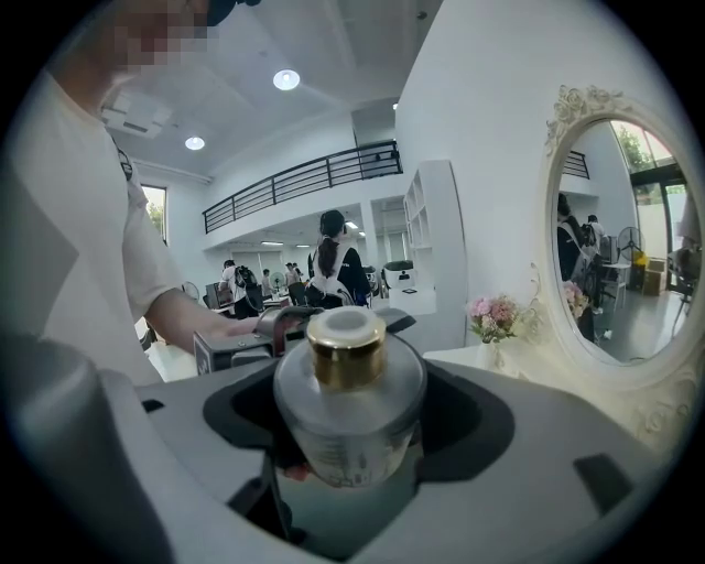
more distant: point column 447, row 313 or the gold cap seen at column 346, row 346:
point column 447, row 313
point column 357, row 138 depth value:
3.45 m
point column 239, row 297 camera range:
2.35 m
farther from lens, point column 388, row 413 or point column 407, row 145:
point column 407, row 145
point column 264, row 379 observed depth:
0.07 m
depth reading for point column 301, row 183:
3.57 m
d(point column 357, row 138, point column 239, row 297):
4.47 m
